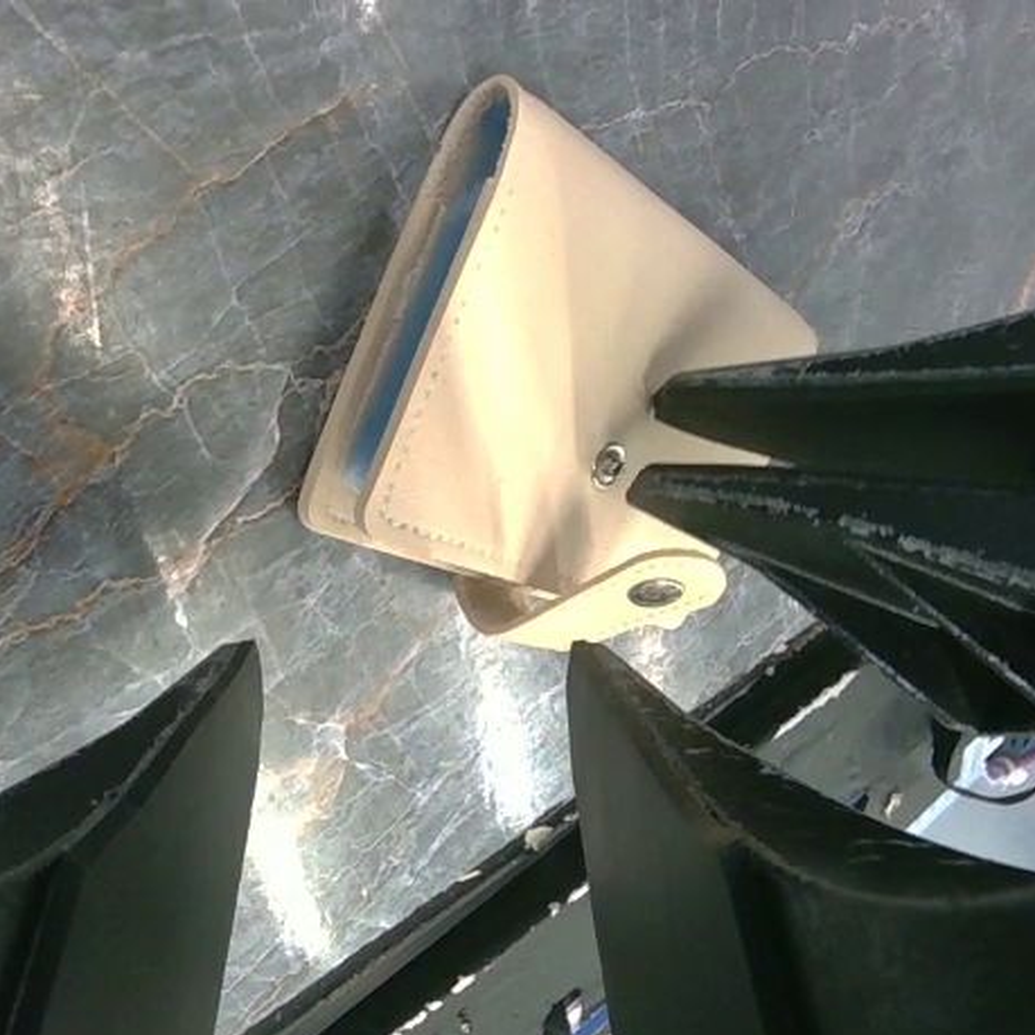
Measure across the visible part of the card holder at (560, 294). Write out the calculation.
True size ≈ 8.2 cm
Edges: (475, 626), (649, 192)
Size in the image = sqrt((649 - 475)^2 + (626 - 192)^2) = 468 px
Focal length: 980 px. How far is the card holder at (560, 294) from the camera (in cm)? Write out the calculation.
Depth = focal length * true size / size in the image = 980 * 8.2 / 468 = 17.2 cm
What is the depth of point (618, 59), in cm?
17.5
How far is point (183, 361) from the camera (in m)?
0.15
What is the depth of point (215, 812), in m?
0.11
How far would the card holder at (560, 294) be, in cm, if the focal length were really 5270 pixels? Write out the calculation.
Depth = focal length * true size / size in the image = 5270 * 8.2 / 468 = 92.3 cm
